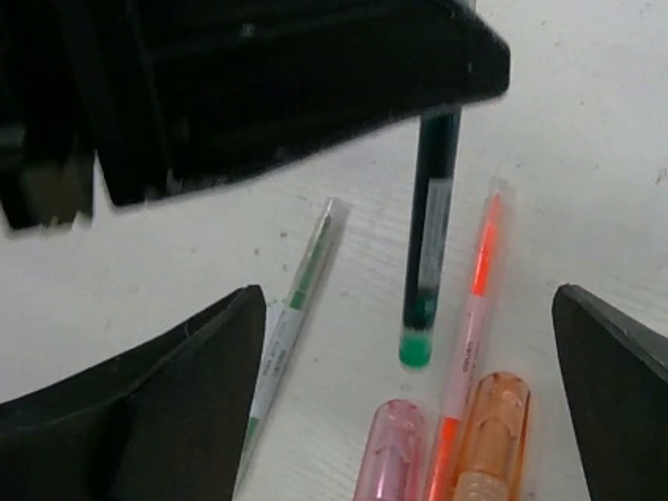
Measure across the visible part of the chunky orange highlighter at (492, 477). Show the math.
True size ≈ 2.4 cm
Edge pixels: (454, 471), (520, 482)
Size in pixels = √((520 - 454)² + (482 - 471)²) = 67 px
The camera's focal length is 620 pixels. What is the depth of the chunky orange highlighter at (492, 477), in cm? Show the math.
Distance = focal length · true size / size in pixels = 620 · 2.4 / 67 = 22.2 cm
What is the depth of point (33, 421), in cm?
7.2
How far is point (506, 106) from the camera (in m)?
0.283
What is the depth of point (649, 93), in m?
0.265
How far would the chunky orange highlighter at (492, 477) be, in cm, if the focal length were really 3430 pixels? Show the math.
Distance = focal length · true size / size in pixels = 3430 · 2.4 / 67 = 122.9 cm
